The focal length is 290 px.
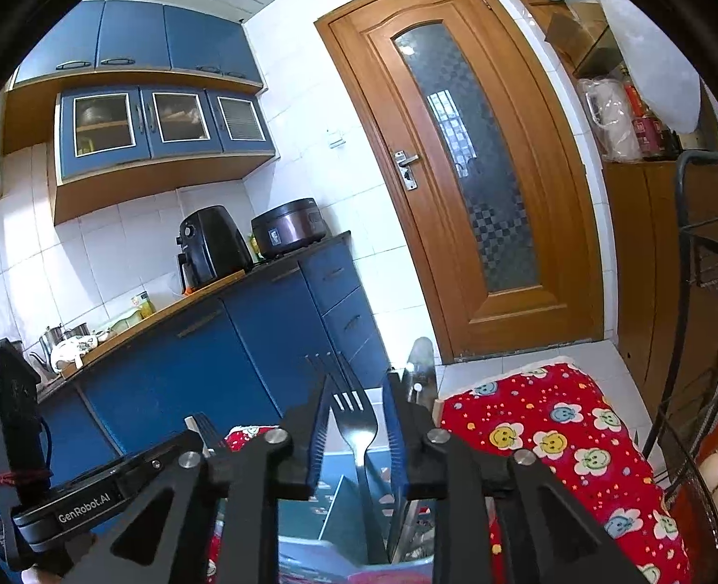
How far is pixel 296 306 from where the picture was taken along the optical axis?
1.00m

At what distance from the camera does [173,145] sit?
82.7cm

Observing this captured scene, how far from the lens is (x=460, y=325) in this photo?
1323mm

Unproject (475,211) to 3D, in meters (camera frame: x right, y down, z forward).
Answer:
(0.491, -0.343, 1.122)

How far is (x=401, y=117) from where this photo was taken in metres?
1.08

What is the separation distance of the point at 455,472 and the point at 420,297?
4.371 feet

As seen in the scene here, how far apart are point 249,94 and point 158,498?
1.72 metres

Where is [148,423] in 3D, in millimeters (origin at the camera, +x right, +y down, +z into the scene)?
(-474, 287, 472)

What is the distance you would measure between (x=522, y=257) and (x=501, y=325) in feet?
1.10

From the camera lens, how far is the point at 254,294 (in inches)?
33.35

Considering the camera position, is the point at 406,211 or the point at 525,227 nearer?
the point at 525,227

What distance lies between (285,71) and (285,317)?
1293mm

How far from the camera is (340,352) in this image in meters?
1.18

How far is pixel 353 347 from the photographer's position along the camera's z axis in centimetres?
127.6

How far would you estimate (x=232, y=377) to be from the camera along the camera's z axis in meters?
0.71

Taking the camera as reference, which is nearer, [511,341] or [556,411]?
[556,411]

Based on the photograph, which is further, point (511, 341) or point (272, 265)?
point (511, 341)
